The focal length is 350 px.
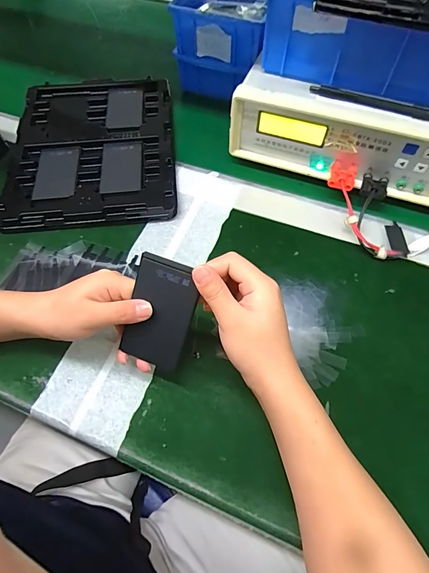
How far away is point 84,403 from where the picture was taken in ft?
1.09

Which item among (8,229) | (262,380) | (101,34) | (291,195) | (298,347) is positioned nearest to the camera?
(262,380)

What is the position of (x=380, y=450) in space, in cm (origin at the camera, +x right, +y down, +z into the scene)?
(14.2, 14.0, 31.9)

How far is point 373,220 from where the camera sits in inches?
17.20

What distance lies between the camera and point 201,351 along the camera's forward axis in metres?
0.35

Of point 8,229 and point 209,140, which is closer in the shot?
point 8,229

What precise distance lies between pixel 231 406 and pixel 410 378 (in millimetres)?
171

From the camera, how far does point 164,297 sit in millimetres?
289

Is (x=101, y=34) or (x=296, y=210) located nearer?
(x=296, y=210)

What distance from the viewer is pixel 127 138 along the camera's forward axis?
481 mm

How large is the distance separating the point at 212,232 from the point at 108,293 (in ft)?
0.58

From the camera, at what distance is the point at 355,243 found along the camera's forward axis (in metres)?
0.42

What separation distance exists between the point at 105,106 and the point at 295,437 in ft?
1.72

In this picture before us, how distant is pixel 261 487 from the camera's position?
1.006 ft

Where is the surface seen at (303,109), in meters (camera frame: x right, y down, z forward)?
(0.098, -0.196, 0.388)

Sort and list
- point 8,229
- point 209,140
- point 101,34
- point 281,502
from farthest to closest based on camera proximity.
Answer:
point 101,34 → point 209,140 → point 8,229 → point 281,502

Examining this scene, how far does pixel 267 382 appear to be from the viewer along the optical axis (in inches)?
10.23

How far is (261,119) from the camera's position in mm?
418

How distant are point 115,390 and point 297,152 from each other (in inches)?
13.60

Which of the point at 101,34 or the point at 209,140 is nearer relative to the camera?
the point at 209,140

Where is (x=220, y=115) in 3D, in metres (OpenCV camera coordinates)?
(0.009, -0.275, 0.555)

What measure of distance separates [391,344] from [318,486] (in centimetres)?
17.1

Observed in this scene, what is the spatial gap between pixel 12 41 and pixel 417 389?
3.271 feet
